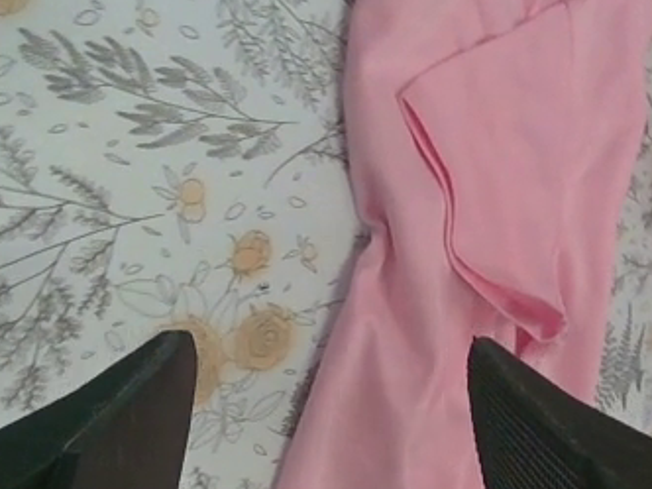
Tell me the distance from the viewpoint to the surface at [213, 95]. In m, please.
~0.305m
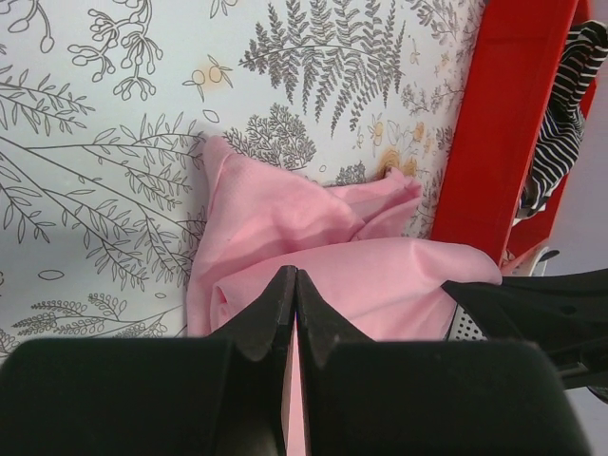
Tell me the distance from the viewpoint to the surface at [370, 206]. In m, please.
~0.274m
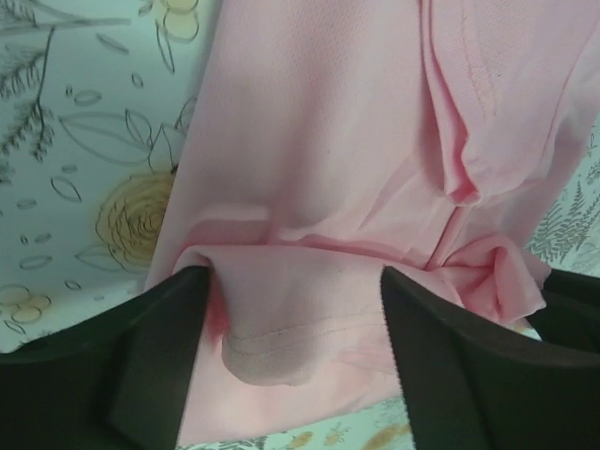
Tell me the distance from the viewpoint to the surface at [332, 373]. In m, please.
~0.182m
